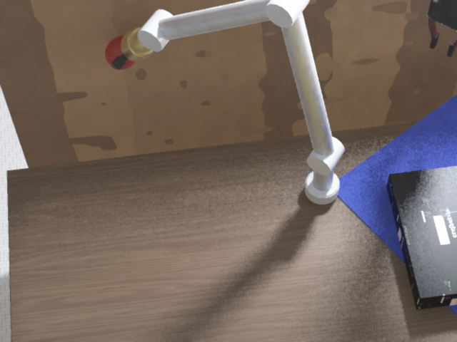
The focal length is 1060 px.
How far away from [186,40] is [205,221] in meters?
0.43

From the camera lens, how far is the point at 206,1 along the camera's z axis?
230.5 centimetres

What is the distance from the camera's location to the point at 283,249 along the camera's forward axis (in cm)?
222.5

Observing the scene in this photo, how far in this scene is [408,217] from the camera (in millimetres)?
2192

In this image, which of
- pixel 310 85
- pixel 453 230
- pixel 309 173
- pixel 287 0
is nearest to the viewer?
pixel 287 0

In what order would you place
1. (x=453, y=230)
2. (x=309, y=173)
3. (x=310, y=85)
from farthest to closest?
(x=309, y=173)
(x=453, y=230)
(x=310, y=85)

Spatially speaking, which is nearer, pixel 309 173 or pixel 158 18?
pixel 158 18

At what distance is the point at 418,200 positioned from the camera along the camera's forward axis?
7.260 feet

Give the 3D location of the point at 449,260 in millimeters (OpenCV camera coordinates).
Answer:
(446, 181, 2139)

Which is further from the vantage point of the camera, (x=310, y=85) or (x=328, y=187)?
(x=328, y=187)

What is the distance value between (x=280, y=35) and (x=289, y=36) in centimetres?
56.1

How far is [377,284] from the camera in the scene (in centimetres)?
217.8

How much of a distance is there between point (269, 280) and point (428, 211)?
0.36 metres

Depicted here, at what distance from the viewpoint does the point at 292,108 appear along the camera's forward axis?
2.70 meters

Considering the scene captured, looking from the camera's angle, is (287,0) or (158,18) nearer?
(287,0)

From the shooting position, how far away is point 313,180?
2.25 metres

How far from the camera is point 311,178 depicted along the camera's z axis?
226.9cm

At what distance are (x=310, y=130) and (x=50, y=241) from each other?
0.61 m

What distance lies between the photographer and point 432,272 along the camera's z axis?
2.13 m

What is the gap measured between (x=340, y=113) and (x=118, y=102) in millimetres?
586

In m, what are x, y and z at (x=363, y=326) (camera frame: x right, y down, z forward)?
(0.271, 0.314, 2.130)

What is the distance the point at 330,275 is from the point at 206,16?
2.005 feet

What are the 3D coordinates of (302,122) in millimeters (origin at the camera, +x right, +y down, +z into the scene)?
(193, -127, 2762)
